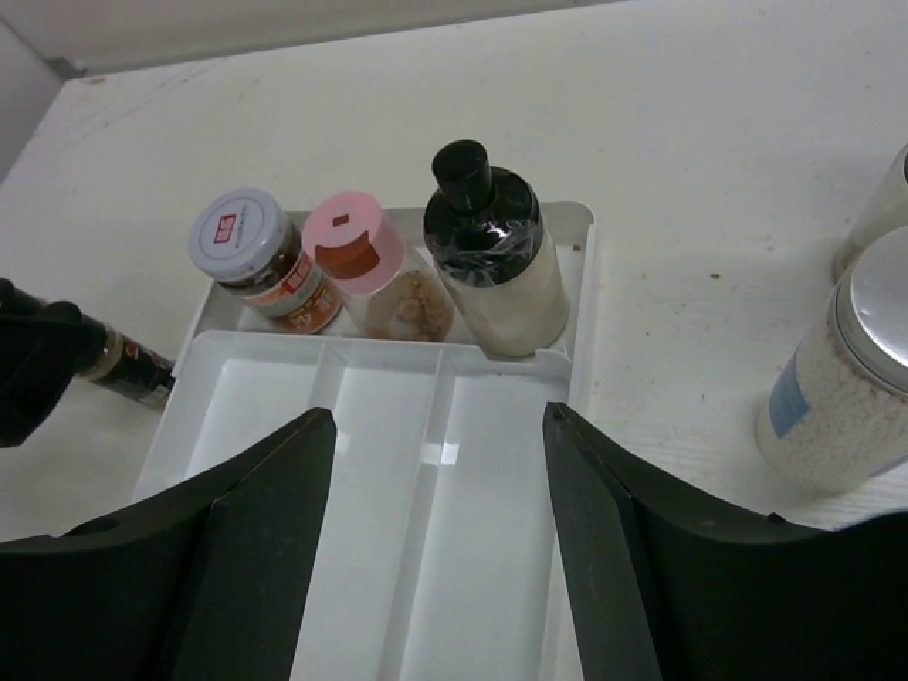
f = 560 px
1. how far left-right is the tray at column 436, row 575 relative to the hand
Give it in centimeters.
0.6 to the left
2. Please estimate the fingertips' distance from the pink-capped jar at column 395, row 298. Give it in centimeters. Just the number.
18.1
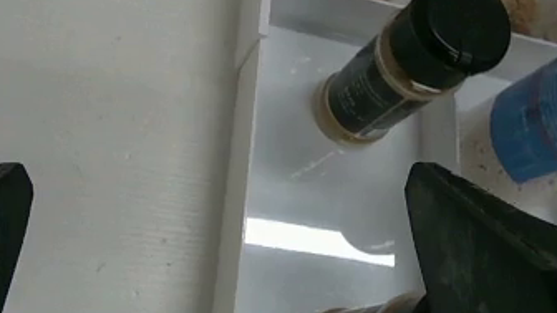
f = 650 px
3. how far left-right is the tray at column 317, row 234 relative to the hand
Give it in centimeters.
4.3 to the right
